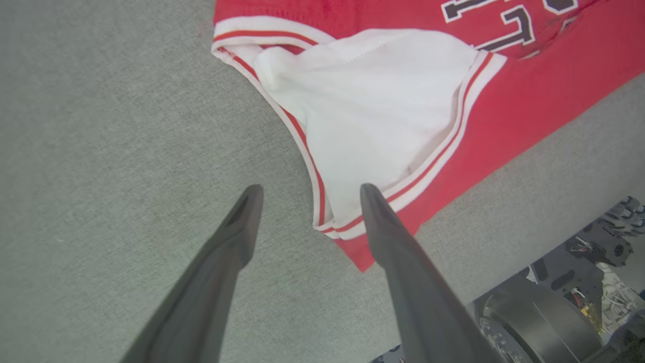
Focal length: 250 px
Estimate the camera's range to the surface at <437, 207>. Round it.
7 in
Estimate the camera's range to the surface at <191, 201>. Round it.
7 in
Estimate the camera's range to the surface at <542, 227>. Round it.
9 in
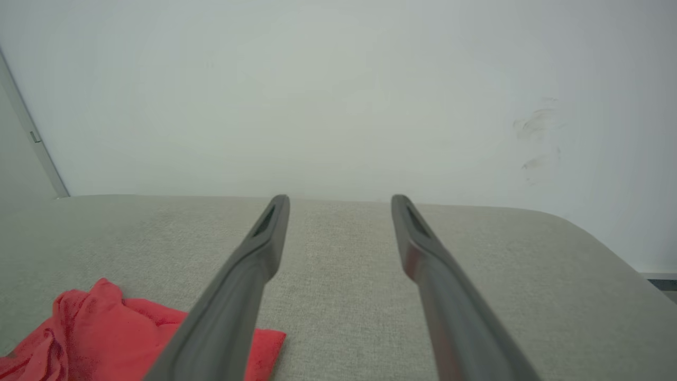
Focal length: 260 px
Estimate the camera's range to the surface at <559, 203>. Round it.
24 in
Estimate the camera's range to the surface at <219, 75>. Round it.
24 in
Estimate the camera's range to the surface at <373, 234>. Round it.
15 in
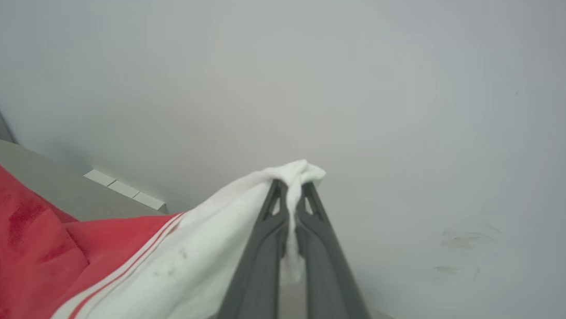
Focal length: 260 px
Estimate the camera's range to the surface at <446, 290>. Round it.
22 in
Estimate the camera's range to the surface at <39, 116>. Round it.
28 in
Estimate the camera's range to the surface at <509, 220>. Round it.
17 in
